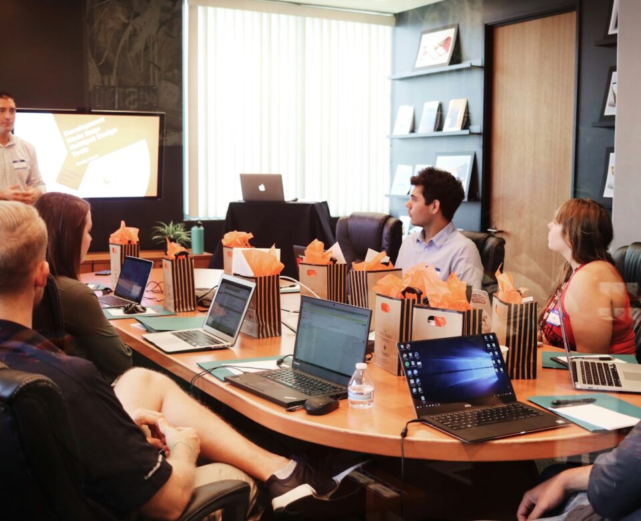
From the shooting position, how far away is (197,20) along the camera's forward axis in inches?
194

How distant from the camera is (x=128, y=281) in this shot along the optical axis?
3.27 metres

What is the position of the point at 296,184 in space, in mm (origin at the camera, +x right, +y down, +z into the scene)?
(-164, -514, 4812)

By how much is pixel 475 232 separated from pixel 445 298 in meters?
1.57

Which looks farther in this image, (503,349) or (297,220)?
(297,220)

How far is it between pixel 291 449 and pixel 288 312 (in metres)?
1.01

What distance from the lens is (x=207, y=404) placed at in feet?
6.70

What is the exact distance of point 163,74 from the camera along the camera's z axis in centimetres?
536

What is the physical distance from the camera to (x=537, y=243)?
12.2 feet

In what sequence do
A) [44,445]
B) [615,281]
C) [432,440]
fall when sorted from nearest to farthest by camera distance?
[44,445]
[432,440]
[615,281]

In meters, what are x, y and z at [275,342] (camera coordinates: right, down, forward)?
(-0.16, 0.28, 2.49)

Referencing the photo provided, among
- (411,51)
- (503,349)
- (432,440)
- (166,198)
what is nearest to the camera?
(432,440)

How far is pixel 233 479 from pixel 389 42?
125 inches

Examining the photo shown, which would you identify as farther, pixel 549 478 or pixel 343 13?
pixel 343 13

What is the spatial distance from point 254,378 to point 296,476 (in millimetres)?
302

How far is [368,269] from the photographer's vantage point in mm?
2570

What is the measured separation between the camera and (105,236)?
405 cm

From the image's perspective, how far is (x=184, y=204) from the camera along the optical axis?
18.1ft

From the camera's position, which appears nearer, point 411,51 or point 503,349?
point 503,349

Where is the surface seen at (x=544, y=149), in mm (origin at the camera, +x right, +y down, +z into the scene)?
(1152, -568, 3680)

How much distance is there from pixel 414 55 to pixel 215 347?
245 centimetres

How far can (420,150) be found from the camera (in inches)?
168

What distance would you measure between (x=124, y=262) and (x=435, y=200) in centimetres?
154
